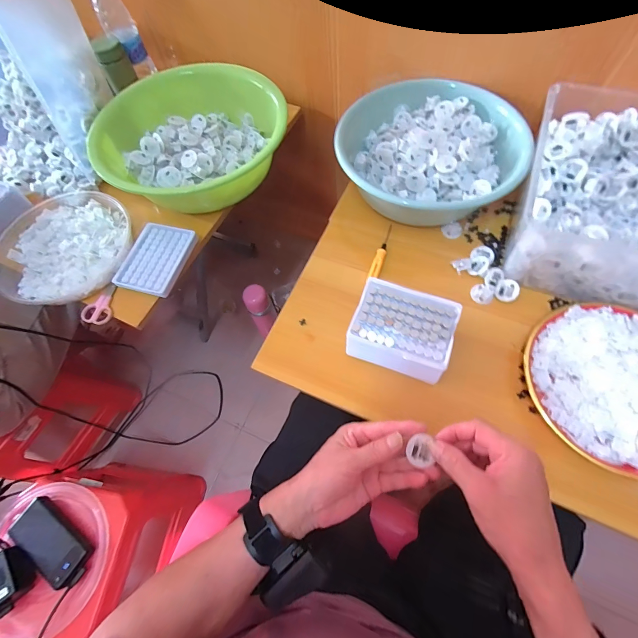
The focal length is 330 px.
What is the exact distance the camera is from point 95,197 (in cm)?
58.2

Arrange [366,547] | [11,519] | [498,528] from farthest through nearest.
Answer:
[11,519]
[366,547]
[498,528]

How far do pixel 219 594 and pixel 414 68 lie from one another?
0.791 m

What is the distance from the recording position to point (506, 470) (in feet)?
0.900

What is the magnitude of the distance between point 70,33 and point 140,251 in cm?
32.0

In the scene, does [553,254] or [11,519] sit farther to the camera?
[11,519]

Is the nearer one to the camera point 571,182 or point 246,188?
point 571,182

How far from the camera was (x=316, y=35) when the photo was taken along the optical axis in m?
0.584

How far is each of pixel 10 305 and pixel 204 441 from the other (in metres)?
0.534

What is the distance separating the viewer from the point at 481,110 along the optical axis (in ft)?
1.729

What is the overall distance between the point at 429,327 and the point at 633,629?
89.9 cm

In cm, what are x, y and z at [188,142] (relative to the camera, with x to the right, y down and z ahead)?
(-22.6, -30.6, 56.4)

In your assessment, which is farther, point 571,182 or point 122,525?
point 122,525

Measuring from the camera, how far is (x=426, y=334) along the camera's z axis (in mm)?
413

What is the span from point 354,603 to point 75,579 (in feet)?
1.545

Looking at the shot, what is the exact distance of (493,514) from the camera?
0.269m

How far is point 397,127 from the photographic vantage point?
1.813ft

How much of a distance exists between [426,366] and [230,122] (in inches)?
23.15

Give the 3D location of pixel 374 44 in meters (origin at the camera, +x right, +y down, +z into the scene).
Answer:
(0.096, -0.474, 0.563)

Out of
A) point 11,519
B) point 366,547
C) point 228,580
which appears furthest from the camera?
point 11,519

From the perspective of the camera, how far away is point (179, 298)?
0.985 meters

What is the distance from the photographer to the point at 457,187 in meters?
0.507

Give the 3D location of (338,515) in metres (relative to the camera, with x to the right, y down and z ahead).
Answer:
(0.021, 0.208, 0.344)
